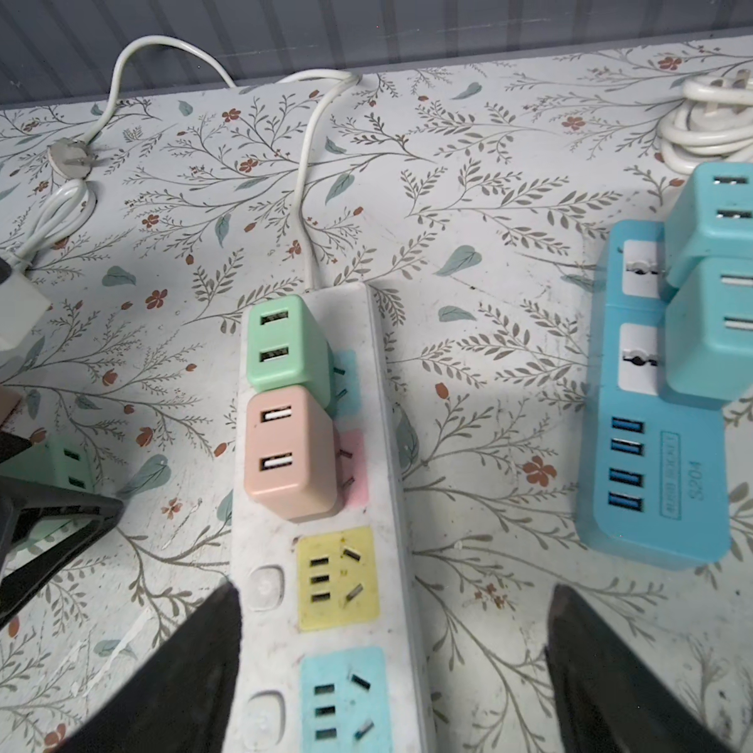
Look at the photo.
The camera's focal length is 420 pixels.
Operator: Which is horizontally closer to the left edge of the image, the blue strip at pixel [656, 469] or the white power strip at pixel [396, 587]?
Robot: The white power strip.
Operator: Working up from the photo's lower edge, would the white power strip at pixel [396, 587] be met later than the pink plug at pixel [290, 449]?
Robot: No.
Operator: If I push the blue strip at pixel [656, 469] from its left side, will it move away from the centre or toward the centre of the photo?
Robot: Away from the centre.
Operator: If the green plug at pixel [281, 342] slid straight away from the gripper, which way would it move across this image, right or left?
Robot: Left.
